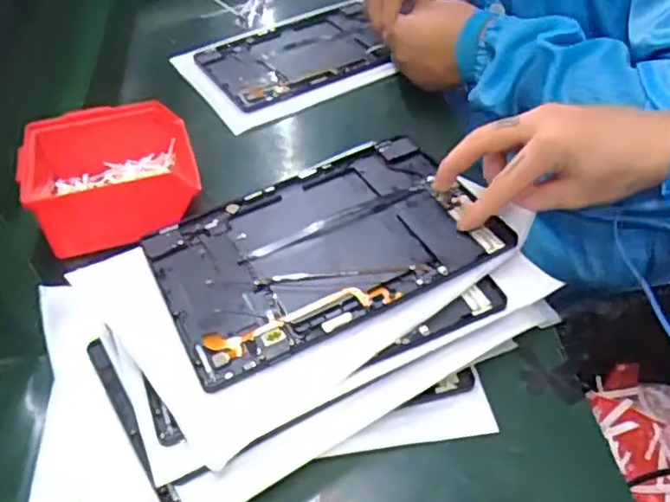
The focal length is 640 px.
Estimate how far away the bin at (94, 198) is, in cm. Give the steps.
Opposite edges: (19, 199), (195, 155)
Real span ≈ 15.5 cm
Span in pixels = sqrt((195 - 19)^2 + (199 - 155)^2) = 181 px
Distance = focal length * real span / span in pixels = 640 * 15.5 / 181 = 54.8 cm
